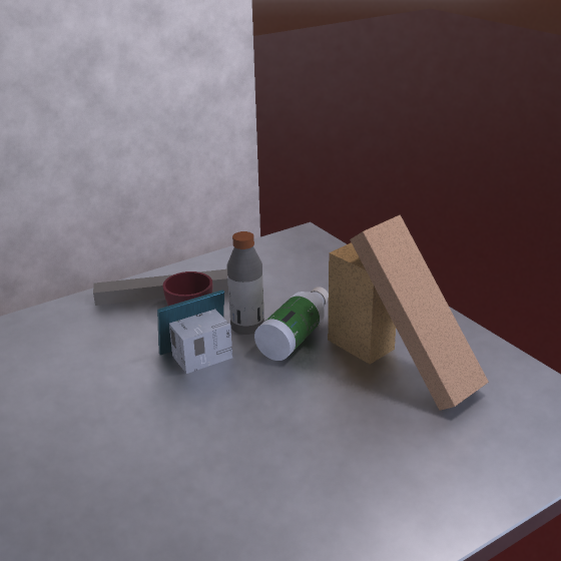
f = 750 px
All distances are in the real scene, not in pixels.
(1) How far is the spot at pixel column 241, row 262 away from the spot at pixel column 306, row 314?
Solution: 115 millimetres.
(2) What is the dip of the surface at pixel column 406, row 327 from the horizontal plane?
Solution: 89 degrees.
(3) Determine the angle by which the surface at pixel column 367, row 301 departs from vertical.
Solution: 0 degrees.
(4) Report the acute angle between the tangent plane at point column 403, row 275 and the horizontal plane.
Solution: 48 degrees.
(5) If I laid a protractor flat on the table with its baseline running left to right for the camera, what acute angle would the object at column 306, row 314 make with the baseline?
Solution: 60 degrees.
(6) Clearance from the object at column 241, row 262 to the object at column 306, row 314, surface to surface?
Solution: 24 millimetres.
